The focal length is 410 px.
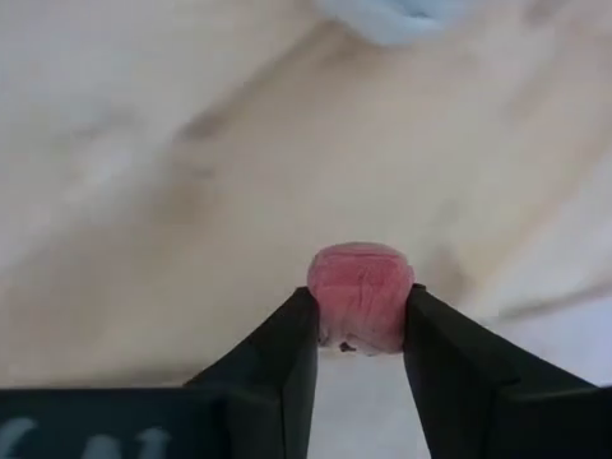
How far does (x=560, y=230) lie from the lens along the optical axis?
196 mm

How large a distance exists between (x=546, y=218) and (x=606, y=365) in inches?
3.55

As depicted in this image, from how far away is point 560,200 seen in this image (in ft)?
0.64

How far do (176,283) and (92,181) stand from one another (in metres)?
0.04

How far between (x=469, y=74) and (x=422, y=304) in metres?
0.13

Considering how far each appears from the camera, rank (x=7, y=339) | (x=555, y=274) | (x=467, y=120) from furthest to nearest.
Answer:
(x=555, y=274) > (x=467, y=120) > (x=7, y=339)

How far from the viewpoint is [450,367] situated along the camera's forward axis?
7.2cm

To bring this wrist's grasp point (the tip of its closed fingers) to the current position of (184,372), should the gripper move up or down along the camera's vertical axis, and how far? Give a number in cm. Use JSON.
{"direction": "down", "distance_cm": 3.1}

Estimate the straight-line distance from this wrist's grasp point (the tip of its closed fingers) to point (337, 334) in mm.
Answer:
17

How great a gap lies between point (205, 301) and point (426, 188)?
10.0 cm

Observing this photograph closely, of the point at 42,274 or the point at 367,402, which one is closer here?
the point at 42,274

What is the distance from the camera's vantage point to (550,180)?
193 mm

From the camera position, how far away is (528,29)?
0.18 metres

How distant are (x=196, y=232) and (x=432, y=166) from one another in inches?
3.92

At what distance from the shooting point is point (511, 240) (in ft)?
0.62

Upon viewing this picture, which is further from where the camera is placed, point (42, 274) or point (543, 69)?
point (543, 69)

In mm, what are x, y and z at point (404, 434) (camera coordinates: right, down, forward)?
(43, 88, 175)

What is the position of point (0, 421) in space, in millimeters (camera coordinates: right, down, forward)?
(-27, 17, 36)

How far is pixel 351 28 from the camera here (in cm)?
15.7

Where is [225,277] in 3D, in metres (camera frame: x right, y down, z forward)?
(-0.029, 0.017, 0.150)

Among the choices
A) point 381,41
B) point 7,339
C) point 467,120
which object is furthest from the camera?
point 467,120

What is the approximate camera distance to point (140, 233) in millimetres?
141

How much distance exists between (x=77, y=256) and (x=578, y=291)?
22.4 cm

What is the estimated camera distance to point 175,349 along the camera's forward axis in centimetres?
14.6

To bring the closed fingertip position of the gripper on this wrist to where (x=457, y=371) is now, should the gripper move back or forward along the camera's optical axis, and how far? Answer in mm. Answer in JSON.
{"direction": "back", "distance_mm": 40}

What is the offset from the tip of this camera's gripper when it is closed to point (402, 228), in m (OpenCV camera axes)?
(0.026, -0.020, 0.061)

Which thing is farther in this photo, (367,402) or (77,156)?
(367,402)
